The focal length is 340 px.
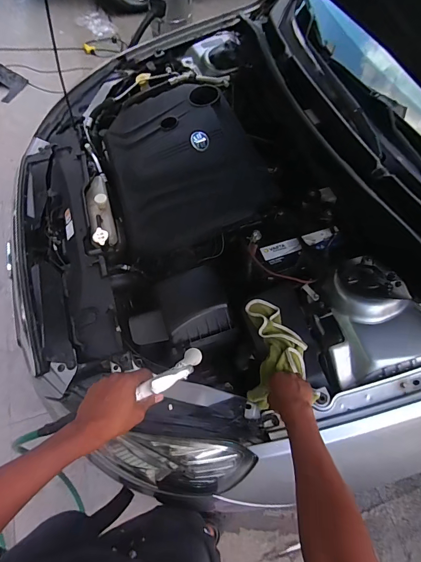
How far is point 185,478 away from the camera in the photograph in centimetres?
71.6

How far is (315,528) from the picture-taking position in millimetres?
384

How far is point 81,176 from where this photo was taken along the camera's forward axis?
1077 mm

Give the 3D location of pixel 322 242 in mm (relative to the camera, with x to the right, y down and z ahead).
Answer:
(290, -100, 869)

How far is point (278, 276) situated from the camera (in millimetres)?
846

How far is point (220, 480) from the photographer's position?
717mm

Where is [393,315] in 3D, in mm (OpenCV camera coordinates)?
(408, 77, 747)

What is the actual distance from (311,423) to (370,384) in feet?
0.91

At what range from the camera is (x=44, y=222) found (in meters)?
1.07

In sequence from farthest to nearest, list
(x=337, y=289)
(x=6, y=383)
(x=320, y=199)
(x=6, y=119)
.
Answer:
(x=6, y=119) > (x=6, y=383) > (x=320, y=199) > (x=337, y=289)

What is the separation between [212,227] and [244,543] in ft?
3.55

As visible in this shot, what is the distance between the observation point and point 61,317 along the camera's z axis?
0.90 m

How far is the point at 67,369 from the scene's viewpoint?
832 millimetres

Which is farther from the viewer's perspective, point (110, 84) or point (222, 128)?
point (110, 84)

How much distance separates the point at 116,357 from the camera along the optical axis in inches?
32.21

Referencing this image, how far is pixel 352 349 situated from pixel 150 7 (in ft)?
8.55

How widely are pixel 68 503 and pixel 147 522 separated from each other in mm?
628

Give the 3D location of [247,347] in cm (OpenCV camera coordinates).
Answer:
(10.4, 18.9, 95.0)

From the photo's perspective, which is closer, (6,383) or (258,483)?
(258,483)

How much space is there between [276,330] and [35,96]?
2526mm

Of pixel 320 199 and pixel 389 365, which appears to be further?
pixel 320 199

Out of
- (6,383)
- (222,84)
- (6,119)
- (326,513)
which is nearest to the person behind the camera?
(326,513)

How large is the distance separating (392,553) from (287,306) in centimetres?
108.9
